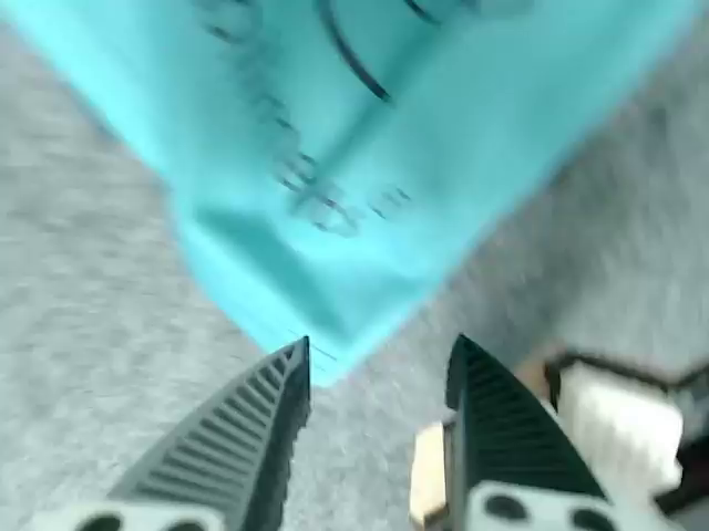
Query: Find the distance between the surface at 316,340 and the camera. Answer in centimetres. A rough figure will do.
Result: Estimated at 20 centimetres.
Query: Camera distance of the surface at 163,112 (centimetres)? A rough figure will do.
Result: About 16 centimetres from the camera.
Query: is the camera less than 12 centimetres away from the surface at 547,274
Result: No
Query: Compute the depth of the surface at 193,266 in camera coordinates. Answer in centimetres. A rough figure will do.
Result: That's 18 centimetres.
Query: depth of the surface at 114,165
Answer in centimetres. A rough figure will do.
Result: Somewhere near 17 centimetres.
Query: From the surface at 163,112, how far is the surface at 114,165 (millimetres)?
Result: approx 25 millimetres
